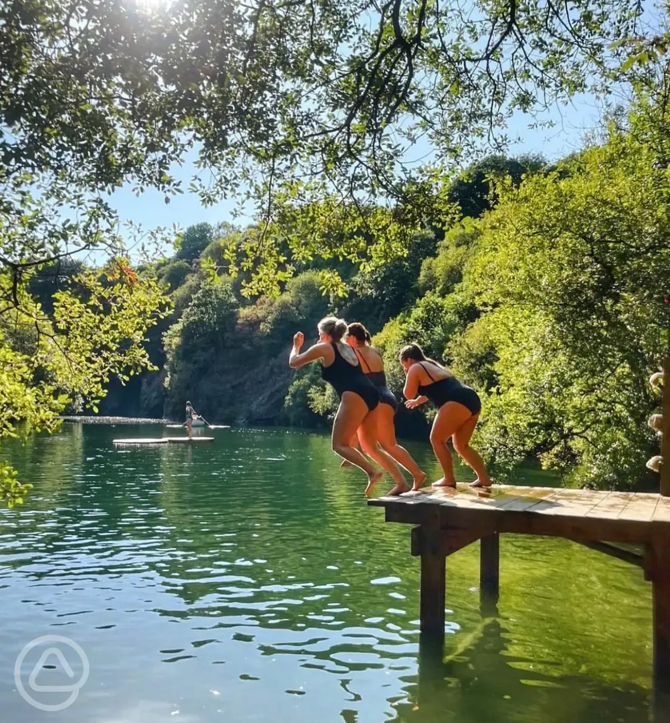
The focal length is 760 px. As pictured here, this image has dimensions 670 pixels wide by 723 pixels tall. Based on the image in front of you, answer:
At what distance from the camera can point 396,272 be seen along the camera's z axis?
7202 centimetres

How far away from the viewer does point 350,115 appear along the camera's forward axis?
302 inches

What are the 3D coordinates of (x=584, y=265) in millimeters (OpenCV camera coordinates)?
(5954, -2292, 18248)

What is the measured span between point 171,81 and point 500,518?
567cm

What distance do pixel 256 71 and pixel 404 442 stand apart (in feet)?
150

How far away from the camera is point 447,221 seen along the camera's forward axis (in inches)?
329

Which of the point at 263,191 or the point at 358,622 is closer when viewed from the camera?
the point at 263,191

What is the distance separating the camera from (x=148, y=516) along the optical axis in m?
19.8

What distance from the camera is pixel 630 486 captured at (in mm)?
20430

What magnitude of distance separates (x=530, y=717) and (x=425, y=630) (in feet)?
6.97

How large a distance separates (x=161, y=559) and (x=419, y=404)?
24.2 feet

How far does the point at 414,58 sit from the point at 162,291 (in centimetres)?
442

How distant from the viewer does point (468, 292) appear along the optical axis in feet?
163

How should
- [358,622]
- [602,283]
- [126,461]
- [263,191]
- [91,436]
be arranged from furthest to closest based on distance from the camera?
[91,436] > [126,461] > [602,283] > [358,622] > [263,191]

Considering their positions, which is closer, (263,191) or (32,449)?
(263,191)

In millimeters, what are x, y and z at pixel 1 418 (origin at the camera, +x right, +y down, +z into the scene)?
(-4271, 724, 9801)

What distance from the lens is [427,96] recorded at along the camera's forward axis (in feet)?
29.1

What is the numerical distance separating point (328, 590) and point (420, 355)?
4.50 metres

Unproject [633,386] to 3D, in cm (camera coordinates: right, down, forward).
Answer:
(776, 65, 1989)

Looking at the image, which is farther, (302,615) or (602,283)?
(602,283)

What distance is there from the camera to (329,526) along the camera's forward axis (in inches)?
719

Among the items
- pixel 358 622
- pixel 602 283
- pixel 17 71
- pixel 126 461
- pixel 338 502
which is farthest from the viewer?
pixel 126 461

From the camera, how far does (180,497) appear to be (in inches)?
911
